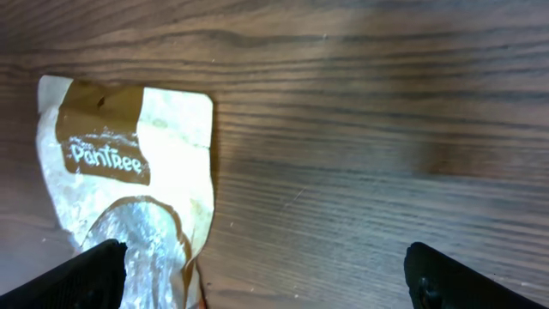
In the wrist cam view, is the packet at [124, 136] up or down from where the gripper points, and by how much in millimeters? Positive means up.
12

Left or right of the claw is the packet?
left

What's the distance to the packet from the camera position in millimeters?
165

